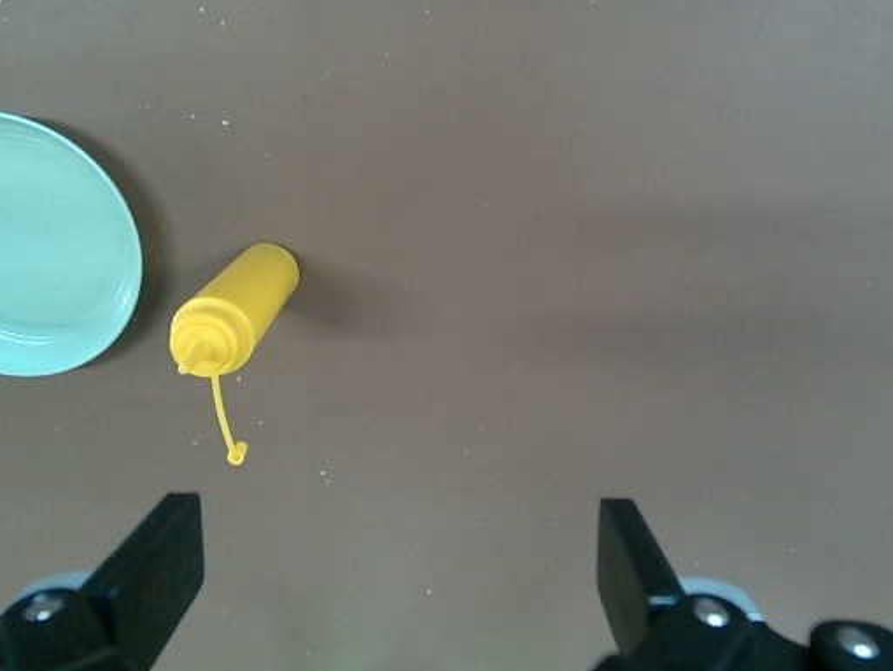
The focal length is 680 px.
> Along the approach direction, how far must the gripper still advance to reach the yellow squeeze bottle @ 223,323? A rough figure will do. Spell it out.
twenty-one centimetres
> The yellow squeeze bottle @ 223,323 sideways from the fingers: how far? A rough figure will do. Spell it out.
left by eleven centimetres
